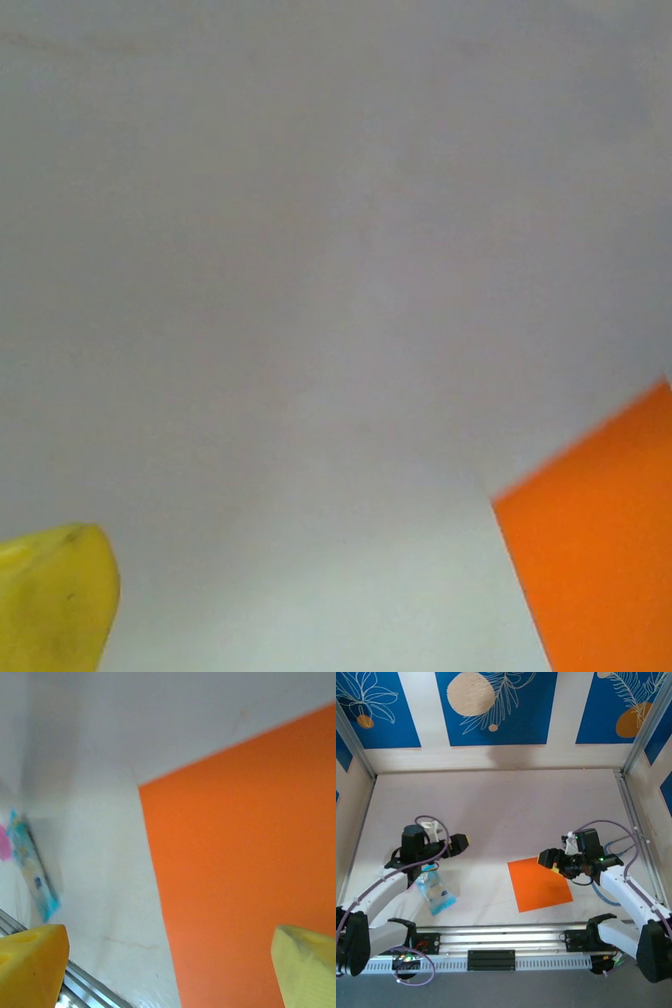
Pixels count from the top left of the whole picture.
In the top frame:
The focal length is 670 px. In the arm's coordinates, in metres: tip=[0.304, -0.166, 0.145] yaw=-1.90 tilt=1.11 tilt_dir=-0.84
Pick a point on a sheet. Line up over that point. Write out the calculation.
Sheet: pixel (639, 581)
Where the gripper would land: (109, 591)
Offset right in the image ~ 0.269 m
Offset up in the image ~ 0.013 m
Image right, in the arm's axes = (cos(yaw), sin(yaw)) = (cos(-1.90), sin(-1.90)) = (-0.323, -0.946)
Image up, in the arm's axes = (-sin(yaw), cos(yaw)) = (0.946, -0.323)
Move = offset right * image right + offset up * image up = 0.269 * (-0.323, -0.946) + 0.013 * (0.946, -0.323) = (-0.075, -0.259) m
Goal = tip + move = (0.304, -0.166) + (-0.075, -0.259) = (0.229, -0.425) m
Distance to move = sqrt((-0.075)**2 + (-0.259)**2) = 0.270 m
Lined up to begin with (within 0.02 m)? 0.270 >= 0.02, so no
